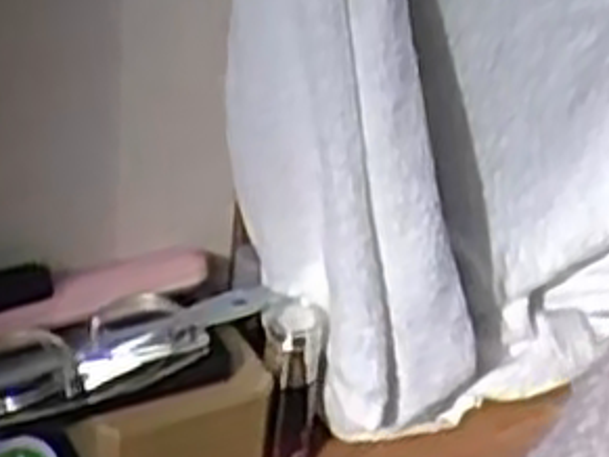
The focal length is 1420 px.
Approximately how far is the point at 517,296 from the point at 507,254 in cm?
3.2

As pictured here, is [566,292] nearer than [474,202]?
No

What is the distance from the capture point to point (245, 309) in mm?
913

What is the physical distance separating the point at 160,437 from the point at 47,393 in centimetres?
7.8

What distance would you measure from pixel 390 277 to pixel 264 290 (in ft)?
0.29

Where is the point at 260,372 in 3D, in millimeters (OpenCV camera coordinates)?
(-28, 90, 889)

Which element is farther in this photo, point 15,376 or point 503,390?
point 503,390

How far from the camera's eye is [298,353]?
0.91m

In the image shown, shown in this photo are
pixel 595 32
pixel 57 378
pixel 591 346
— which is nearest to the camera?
pixel 57 378

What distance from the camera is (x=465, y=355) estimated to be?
36.56 inches

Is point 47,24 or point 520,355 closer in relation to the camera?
point 47,24

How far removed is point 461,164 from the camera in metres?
0.99

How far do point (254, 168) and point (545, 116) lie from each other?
0.23 meters

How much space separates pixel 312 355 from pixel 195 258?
103 mm

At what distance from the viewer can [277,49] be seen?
831 mm

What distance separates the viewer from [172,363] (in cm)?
86.0

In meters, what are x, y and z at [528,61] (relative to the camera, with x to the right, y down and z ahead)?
(0.149, -0.111, 0.965)

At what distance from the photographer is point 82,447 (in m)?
0.88

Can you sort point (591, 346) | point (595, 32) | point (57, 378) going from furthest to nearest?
point (591, 346), point (595, 32), point (57, 378)

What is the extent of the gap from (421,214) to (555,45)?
0.18m

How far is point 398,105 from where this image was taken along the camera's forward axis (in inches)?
32.25

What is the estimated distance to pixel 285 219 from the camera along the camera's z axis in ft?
3.01

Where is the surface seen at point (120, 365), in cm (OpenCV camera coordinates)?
(-11.1, 8.3, 85.1)
